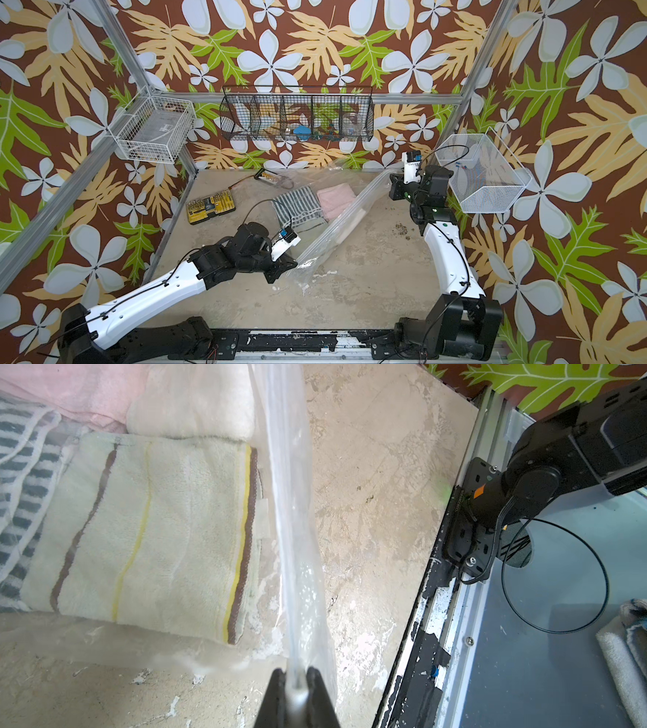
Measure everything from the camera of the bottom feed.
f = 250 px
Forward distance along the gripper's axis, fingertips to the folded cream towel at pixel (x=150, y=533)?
about 5.4 inches
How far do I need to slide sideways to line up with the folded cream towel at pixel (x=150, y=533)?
5.1 inches to the left
